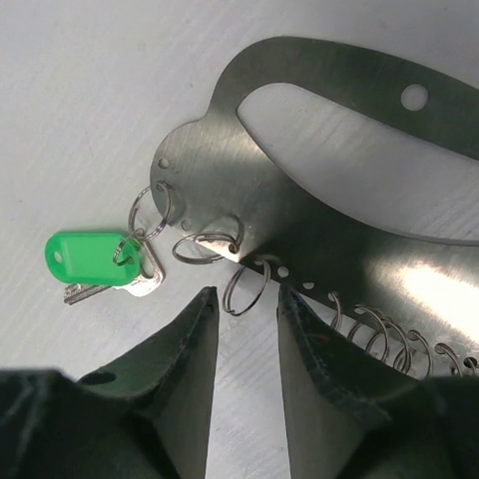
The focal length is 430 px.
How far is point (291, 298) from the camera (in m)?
0.127
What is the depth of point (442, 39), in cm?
12.6
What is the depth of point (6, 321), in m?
0.208
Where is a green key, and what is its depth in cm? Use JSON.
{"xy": [78, 251], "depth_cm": 17.8}
